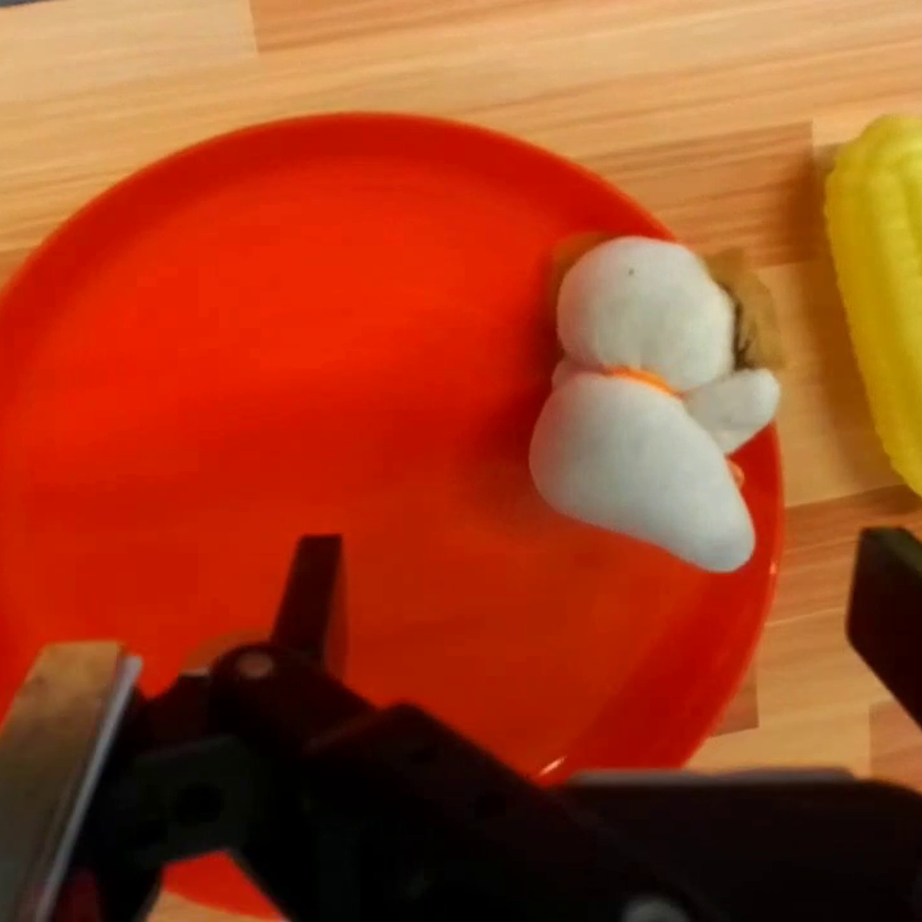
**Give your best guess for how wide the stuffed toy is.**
roughly 0.048 m

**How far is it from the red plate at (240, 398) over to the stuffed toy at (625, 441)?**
About 0.086 m apart.

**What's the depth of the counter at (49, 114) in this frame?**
Close to 0.198 m.

